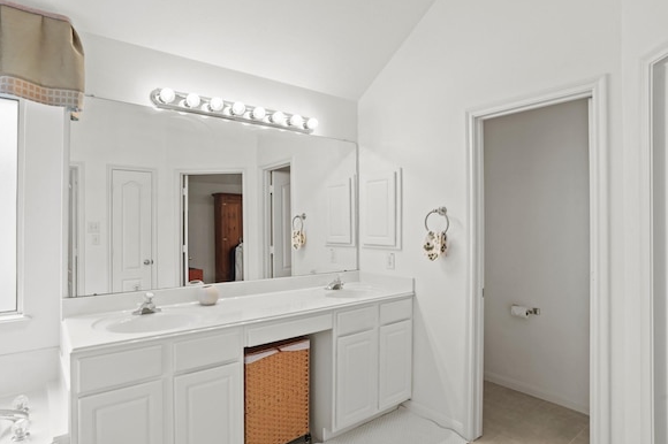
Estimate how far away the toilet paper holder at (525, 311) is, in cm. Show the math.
Edge pixels: (510, 310), (539, 314)
True size ≈ 22.6 cm
Size in pixels = √((539 - 510)² + (314 - 310)²) = 29 px
Focal length ≈ 390 px
Depth = focal length · true size / size in pixels = 390 · 22.6 / 29 = 303.9 cm
